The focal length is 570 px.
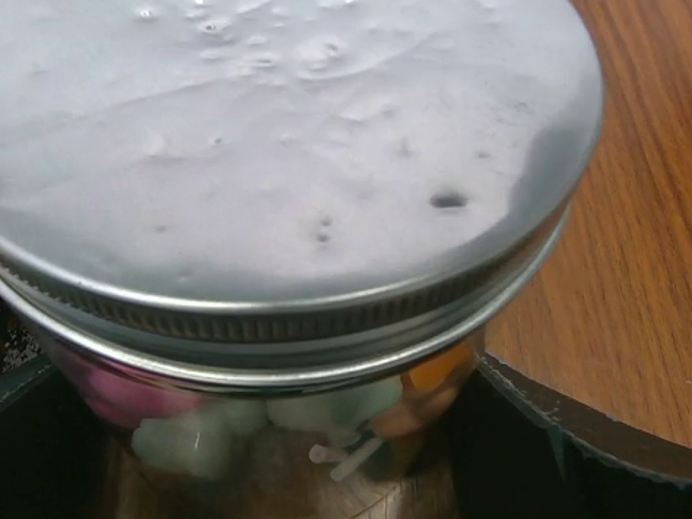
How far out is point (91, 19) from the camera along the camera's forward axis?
69 millimetres

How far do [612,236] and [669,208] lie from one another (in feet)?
0.088

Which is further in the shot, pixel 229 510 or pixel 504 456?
pixel 229 510

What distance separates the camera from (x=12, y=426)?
3.23 inches

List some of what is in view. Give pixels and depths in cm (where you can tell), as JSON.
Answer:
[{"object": "silver screw lid", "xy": [256, 117], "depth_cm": 6.2}, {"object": "glass jar", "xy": [270, 440]}]

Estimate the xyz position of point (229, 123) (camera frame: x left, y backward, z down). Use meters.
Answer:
(0.013, -0.061, -0.015)

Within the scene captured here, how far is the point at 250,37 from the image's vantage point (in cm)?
7.0

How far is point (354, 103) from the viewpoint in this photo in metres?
0.064

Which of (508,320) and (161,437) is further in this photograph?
(508,320)

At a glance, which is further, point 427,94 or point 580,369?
point 580,369

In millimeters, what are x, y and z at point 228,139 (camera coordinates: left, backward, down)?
(13, -60, -13)

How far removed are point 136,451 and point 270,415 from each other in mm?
40

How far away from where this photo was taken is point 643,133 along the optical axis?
0.218 m

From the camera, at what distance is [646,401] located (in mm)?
156

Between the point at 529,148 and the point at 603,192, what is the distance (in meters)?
0.154

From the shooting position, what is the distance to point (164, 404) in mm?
67

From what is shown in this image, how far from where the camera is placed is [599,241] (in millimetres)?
186

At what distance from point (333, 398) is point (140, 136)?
3.6 cm
